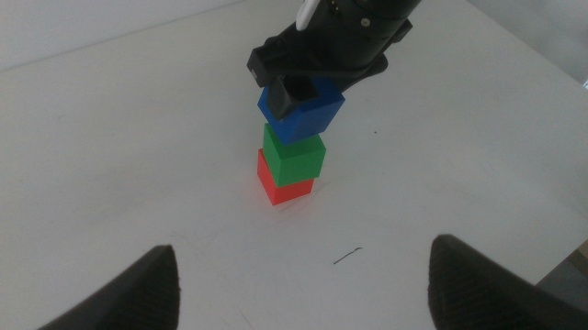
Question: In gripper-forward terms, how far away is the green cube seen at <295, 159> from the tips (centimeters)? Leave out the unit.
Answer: 29.3

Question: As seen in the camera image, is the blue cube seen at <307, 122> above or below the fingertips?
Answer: above

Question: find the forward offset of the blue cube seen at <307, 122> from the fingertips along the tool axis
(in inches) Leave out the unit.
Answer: 9.8

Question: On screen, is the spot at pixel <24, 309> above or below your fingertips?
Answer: below

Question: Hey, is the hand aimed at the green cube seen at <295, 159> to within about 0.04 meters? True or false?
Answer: false

